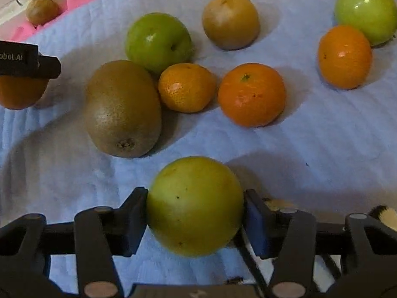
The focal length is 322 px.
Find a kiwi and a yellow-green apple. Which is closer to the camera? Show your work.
Kiwi: pixel (123, 109), depth ≈ 18.3 cm
Yellow-green apple: pixel (195, 207), depth ≈ 11.6 cm
Comparison: 11.6 < 18.3
Answer: yellow-green apple
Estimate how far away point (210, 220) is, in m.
0.116
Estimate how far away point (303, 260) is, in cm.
6.6
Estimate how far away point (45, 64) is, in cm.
20.9
